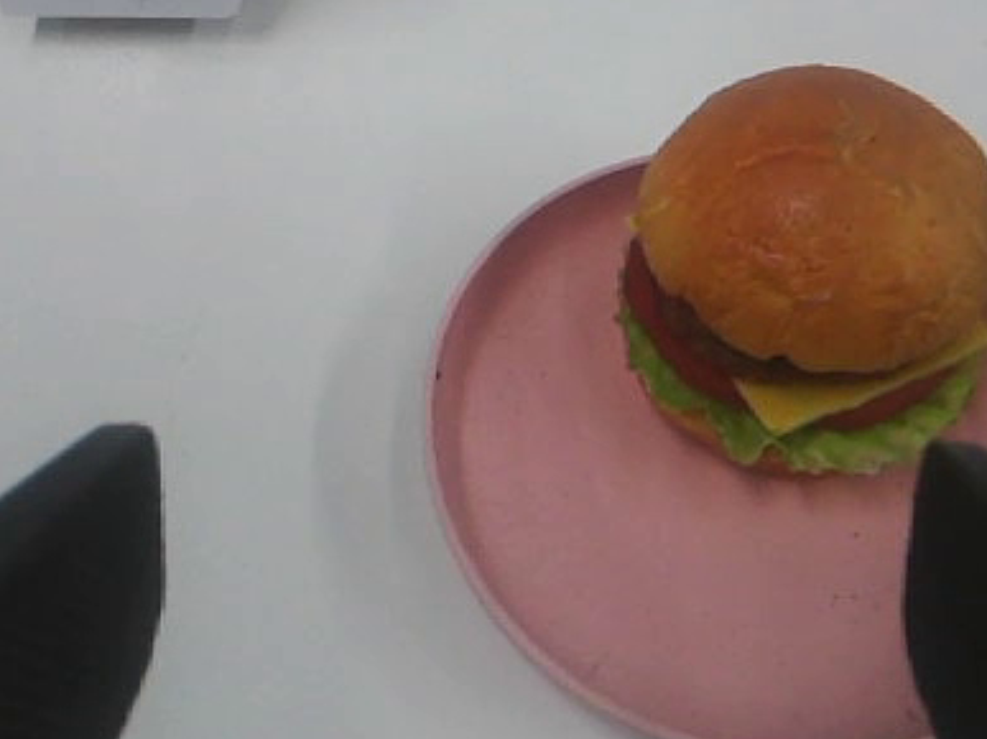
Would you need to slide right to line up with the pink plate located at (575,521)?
yes
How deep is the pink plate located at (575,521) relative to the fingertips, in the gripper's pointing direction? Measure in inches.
8.2 inches or so.
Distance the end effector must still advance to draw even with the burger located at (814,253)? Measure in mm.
Something like 204 millimetres.
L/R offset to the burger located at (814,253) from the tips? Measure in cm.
Something like 7.3 centimetres to the right.
